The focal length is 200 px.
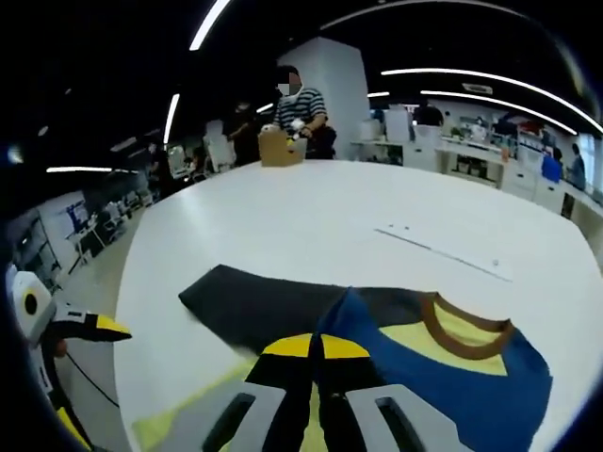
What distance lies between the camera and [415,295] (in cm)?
23.2

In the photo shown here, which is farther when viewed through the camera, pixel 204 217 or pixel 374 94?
pixel 374 94

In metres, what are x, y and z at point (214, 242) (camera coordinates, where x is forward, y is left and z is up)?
(0.449, 0.237, -0.005)

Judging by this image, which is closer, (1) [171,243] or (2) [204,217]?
(1) [171,243]

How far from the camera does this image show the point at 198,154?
12.700 ft

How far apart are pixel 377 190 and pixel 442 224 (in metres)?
0.26

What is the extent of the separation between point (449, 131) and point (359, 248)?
5.03m

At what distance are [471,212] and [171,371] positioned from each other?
68.8 cm

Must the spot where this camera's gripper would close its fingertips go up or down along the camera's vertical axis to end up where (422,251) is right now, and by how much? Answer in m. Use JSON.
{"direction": "up", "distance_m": 0.035}

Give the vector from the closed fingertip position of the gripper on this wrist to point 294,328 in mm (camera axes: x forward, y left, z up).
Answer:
(92, 31, -48)

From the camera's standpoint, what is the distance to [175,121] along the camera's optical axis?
10.560 ft

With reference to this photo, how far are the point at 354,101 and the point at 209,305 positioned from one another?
332.8 centimetres

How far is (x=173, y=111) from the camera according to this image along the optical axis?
3031mm

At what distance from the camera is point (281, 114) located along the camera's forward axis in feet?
4.56

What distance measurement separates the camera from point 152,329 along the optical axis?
228 mm

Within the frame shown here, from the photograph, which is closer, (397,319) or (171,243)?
(397,319)

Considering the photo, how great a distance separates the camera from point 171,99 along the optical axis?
2.73m

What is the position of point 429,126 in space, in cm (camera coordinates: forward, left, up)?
(161.7, -126.4, 122.5)

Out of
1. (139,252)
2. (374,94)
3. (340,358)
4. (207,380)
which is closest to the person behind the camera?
(340,358)

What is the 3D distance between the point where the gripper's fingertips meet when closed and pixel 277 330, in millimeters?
112

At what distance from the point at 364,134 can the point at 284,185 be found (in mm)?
2101

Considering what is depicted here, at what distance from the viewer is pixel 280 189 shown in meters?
0.74

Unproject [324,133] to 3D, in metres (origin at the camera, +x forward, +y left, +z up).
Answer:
(1.500, -0.111, 0.898)

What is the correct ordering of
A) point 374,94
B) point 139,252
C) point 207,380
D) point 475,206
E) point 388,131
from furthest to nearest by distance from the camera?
point 374,94 > point 388,131 > point 139,252 > point 475,206 > point 207,380

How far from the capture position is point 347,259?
1.077ft

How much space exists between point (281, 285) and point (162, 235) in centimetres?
55.2

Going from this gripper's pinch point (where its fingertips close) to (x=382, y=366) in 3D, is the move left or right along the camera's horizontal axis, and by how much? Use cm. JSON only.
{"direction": "right", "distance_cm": 5.6}
